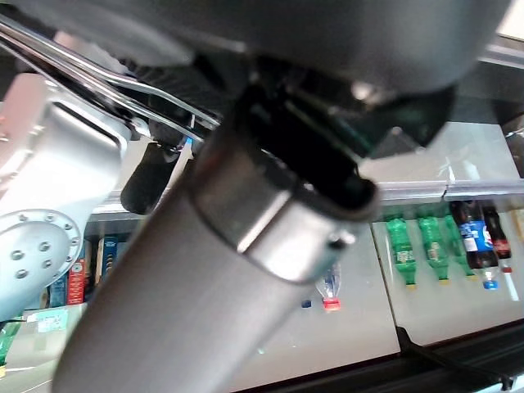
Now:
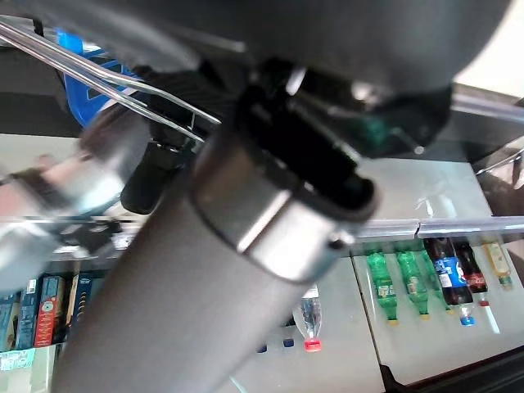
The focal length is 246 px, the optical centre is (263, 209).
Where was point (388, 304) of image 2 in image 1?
[407, 269]
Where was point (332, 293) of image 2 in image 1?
[351, 257]
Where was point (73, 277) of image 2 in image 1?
[98, 240]
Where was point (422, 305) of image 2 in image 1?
[441, 271]
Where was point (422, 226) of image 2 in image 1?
[449, 188]
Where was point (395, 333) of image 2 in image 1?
[413, 297]
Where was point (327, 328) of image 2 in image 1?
[345, 291]
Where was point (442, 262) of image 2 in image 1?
[468, 226]
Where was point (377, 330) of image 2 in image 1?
[395, 294]
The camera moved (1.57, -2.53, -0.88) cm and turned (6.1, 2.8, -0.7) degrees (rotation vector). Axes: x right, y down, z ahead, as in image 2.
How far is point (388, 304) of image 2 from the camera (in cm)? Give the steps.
In image 1: (407, 269)
Lens distortion: small
With the camera's turn undone = (407, 269) rotated by (-6.1, -2.8, 0.7) degrees = (395, 297)
Parallax in x = 395 − 388 = 7 px, too small to triangulate
Depth ≈ 78.6 cm
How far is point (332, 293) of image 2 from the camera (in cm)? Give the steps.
In image 1: (351, 257)
Lens distortion: small
With the camera's turn undone = (351, 257) rotated by (-6.1, -2.8, 0.7) degrees = (339, 285)
Parallax in y = 285 − 293 = -8 px, too small to triangulate
Depth ≈ 79.0 cm
